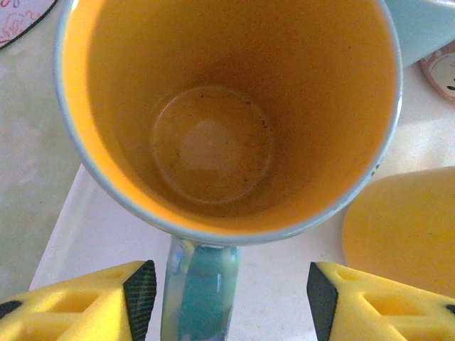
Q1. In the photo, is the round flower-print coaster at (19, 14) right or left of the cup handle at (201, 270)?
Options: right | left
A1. left

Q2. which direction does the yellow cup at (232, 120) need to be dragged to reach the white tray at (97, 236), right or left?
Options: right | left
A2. left

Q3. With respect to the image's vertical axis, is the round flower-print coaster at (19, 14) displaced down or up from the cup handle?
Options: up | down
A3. up

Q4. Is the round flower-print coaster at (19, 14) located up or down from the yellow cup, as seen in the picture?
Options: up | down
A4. up

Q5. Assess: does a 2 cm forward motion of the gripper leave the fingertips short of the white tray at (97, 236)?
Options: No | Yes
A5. Yes

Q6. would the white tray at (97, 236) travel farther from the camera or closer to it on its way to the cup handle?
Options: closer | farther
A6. closer

